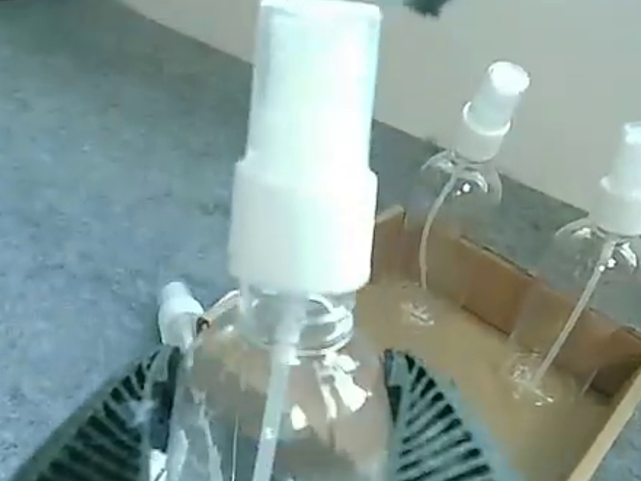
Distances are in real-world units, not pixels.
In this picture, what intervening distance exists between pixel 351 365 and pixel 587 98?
0.40 m

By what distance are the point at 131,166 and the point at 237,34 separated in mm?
231

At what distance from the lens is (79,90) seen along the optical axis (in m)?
0.53

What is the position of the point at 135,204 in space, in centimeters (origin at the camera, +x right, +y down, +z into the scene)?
(-11.7, -2.3, 41.1)

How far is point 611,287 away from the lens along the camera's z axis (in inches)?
10.89

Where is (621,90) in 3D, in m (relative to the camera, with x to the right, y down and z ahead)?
(0.197, -0.098, 0.437)

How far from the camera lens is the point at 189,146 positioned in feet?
1.57

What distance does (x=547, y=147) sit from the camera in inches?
18.99

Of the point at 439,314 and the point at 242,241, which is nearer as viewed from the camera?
the point at 242,241

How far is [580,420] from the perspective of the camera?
317 mm

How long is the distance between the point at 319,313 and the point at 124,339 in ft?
0.78

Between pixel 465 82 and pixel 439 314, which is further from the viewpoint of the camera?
pixel 465 82

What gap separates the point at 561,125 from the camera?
471 millimetres

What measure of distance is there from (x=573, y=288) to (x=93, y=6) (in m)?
0.59

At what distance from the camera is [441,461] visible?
0.09 m

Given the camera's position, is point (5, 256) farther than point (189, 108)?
No

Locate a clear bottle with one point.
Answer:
(273,448)

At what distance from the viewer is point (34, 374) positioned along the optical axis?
0.29 m
